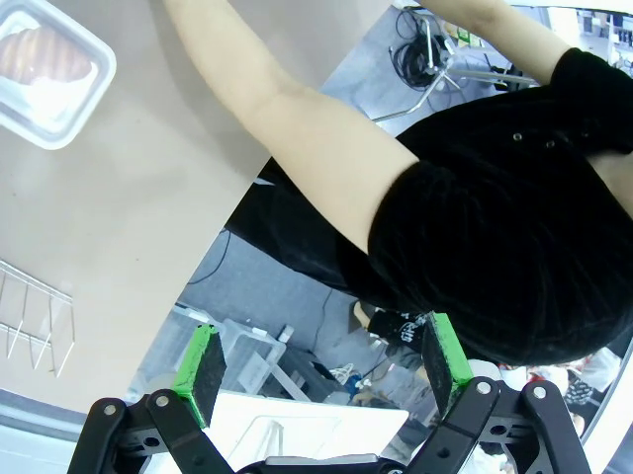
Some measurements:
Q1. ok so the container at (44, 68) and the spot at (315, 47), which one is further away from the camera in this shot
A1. the spot at (315, 47)

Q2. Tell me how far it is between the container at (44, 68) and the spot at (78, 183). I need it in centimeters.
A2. roughly 16.0 centimeters

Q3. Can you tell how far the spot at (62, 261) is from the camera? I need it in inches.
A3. roughly 15.9 inches

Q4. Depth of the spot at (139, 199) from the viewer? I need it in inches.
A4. roughly 17.9 inches

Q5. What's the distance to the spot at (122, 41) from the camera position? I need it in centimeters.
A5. roughly 35.6 centimeters

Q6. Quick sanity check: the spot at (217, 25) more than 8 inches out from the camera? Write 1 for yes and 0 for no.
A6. 1

